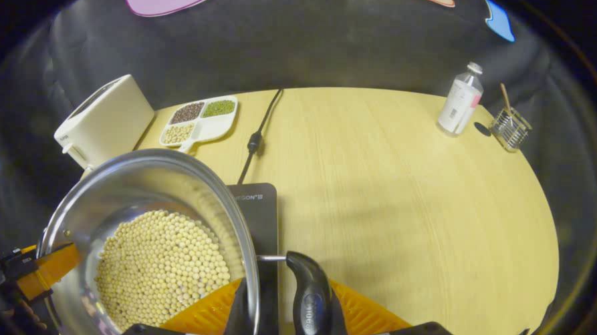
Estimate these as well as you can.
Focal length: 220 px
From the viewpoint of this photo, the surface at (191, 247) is 17.9 centimeters away.
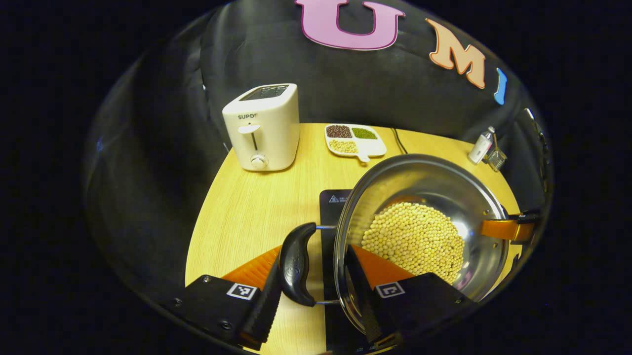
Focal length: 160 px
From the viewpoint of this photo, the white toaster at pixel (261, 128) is 23.2 centimeters away.
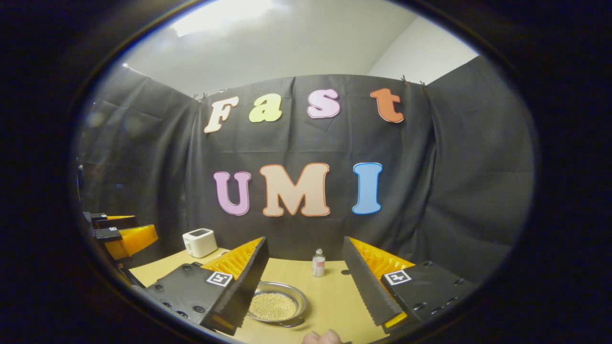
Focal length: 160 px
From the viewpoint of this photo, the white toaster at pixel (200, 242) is 63.0 centimeters away.
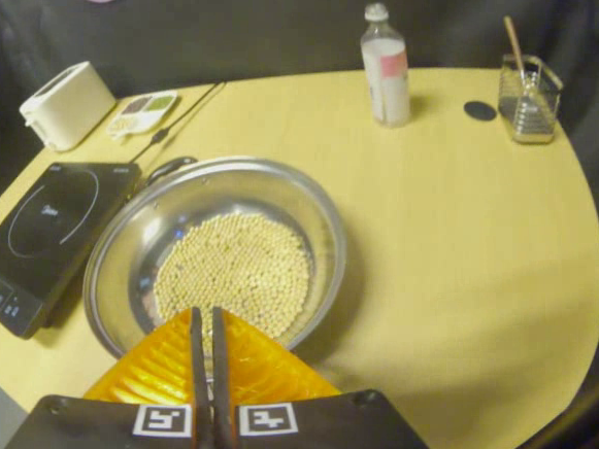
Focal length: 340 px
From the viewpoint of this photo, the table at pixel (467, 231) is 34.3 centimeters away.
